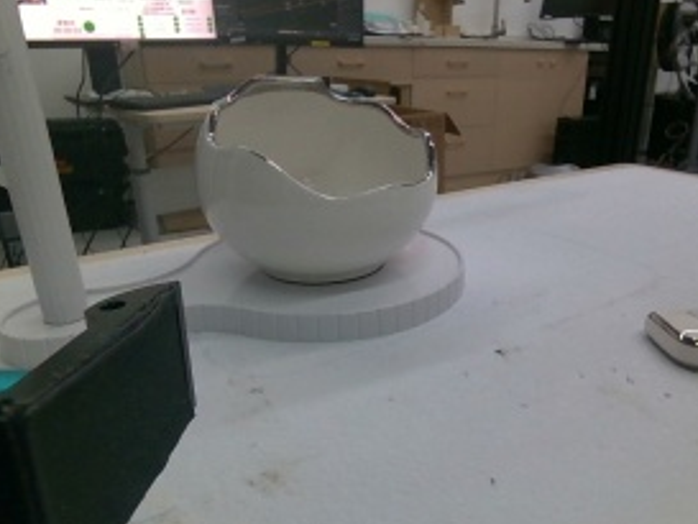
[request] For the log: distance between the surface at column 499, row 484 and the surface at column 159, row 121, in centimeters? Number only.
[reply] 132.0
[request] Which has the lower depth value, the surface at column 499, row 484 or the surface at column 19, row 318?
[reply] surface at column 499, row 484
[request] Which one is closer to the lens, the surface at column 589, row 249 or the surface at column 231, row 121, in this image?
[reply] surface at column 231, row 121
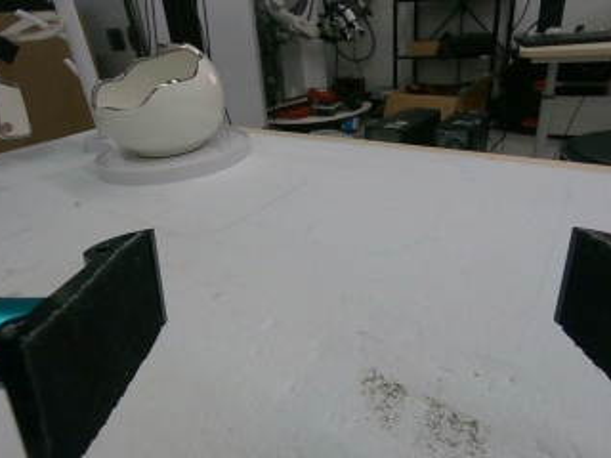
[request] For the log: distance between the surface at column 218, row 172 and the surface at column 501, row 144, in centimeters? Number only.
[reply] 232.8
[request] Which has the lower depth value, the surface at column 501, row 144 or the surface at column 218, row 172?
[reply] surface at column 218, row 172
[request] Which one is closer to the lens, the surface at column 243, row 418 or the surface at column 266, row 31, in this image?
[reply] surface at column 243, row 418
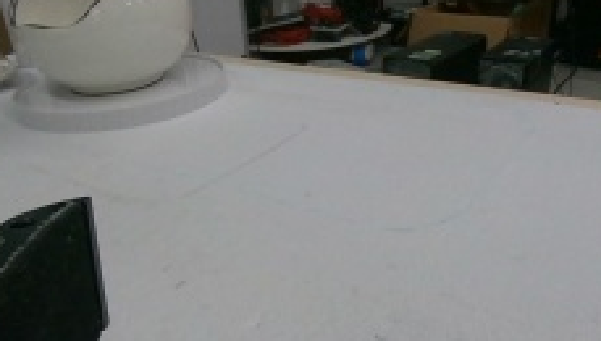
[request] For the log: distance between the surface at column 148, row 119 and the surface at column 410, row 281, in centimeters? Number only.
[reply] 25.9
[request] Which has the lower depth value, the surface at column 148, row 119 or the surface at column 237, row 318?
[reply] surface at column 237, row 318
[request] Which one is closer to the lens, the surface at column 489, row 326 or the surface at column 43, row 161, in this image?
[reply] surface at column 489, row 326
